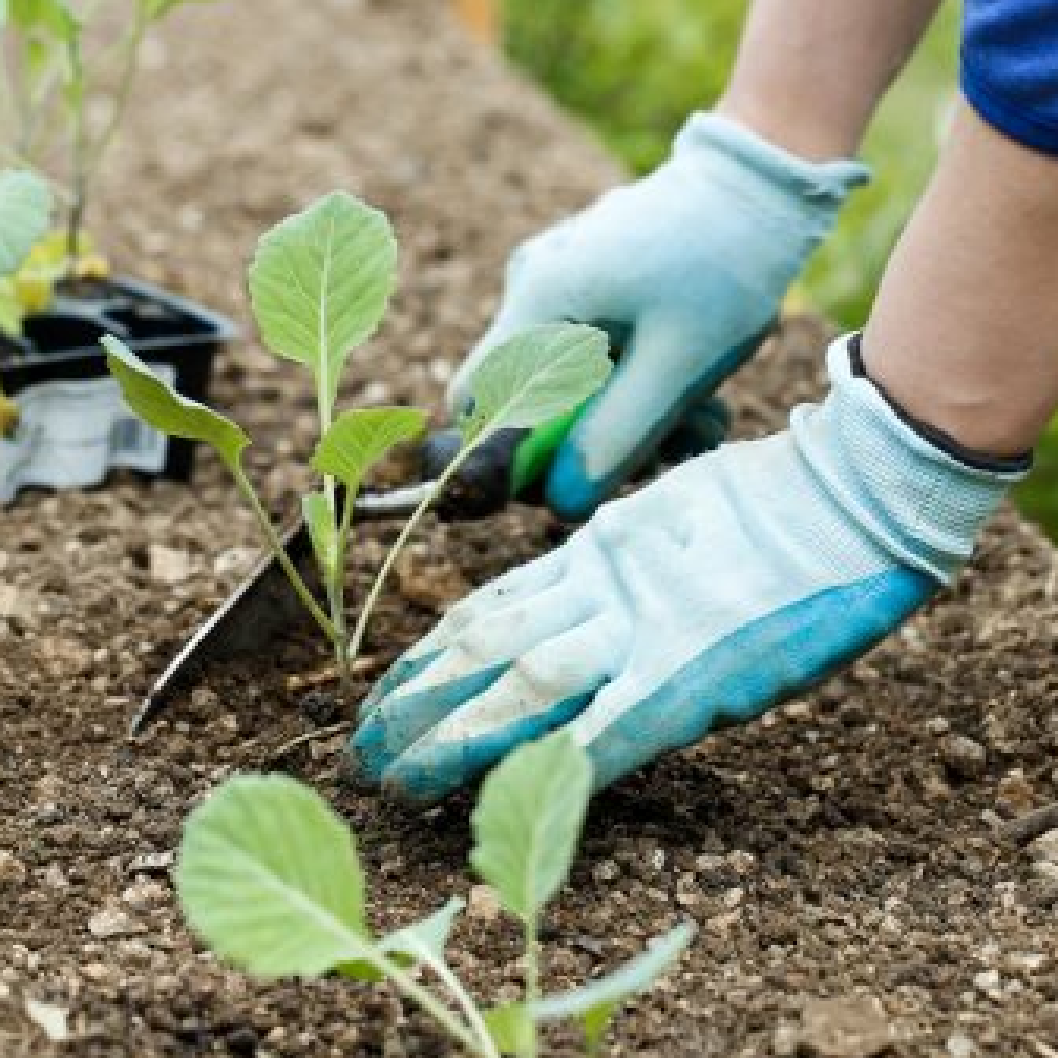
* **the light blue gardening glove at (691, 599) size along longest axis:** 222 mm.
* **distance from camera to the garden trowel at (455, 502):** 1172 mm.
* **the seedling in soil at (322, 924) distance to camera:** 897 mm.
